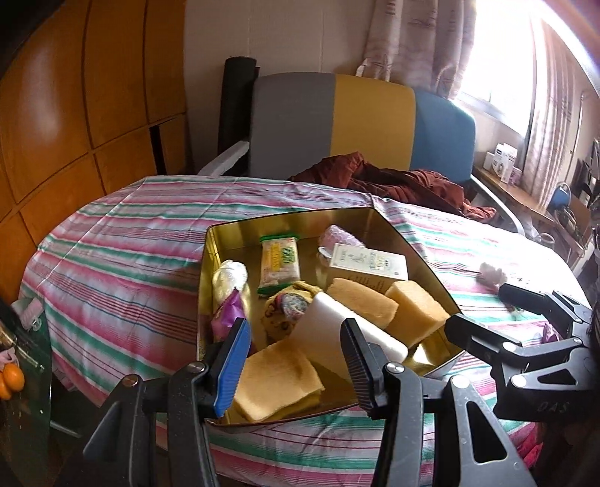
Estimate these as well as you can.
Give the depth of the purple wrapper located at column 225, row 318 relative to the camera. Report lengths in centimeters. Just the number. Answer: 22.2
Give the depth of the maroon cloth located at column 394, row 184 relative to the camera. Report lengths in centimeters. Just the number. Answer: 62.9
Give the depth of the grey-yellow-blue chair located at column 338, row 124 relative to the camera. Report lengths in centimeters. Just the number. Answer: 88.7
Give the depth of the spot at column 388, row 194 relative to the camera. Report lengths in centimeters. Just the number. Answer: 59.1
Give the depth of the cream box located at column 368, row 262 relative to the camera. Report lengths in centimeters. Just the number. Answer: 27.2
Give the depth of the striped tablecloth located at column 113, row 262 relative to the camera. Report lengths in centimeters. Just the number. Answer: 33.9
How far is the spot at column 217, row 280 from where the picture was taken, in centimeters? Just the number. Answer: 27.8
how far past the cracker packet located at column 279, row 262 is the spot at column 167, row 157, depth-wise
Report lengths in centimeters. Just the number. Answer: 70.8
